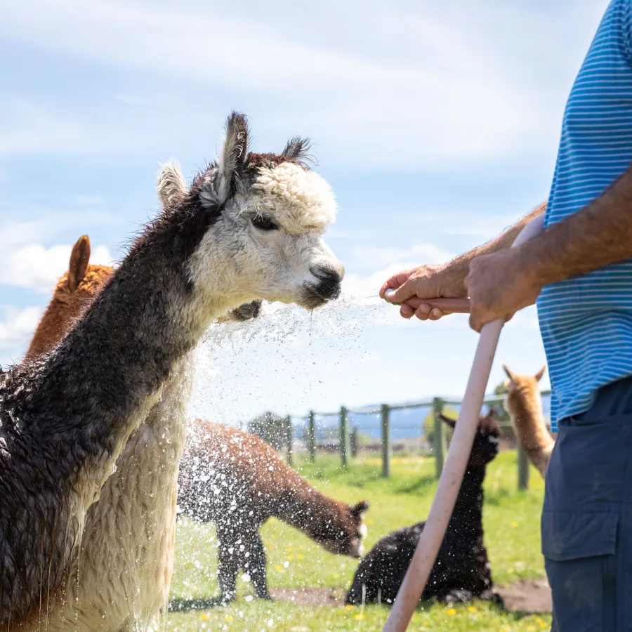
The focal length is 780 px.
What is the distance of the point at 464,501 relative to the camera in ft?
21.4

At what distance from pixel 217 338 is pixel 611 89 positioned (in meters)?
2.15

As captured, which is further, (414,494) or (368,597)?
(414,494)

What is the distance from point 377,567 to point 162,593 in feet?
11.2

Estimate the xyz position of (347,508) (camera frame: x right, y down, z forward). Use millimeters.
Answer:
(291, 1746, 7129)

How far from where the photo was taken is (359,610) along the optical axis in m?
5.82

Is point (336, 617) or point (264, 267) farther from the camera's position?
point (336, 617)

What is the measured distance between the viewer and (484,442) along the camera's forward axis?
6.75 meters

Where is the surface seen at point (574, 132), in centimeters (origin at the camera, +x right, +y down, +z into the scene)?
(55, -39, 166)

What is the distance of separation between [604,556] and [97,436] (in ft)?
5.71

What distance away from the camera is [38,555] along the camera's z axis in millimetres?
2578

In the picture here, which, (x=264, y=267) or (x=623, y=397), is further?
(x=264, y=267)

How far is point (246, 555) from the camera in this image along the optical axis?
6.21 m

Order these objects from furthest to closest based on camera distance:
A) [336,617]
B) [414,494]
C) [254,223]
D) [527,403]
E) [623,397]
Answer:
[414,494], [527,403], [336,617], [254,223], [623,397]

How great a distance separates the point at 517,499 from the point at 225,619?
25.4 ft

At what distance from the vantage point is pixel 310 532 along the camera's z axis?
6969 millimetres

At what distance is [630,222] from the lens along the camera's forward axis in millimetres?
1459

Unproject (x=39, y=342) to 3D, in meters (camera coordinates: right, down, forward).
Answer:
(-1.75, 0.17, 4.96)

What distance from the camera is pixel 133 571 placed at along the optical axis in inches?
119

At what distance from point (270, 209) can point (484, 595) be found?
15.0ft

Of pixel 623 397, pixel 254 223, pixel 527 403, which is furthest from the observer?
pixel 527 403

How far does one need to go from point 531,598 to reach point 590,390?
19.0 ft

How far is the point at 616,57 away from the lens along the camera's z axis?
1.60 meters
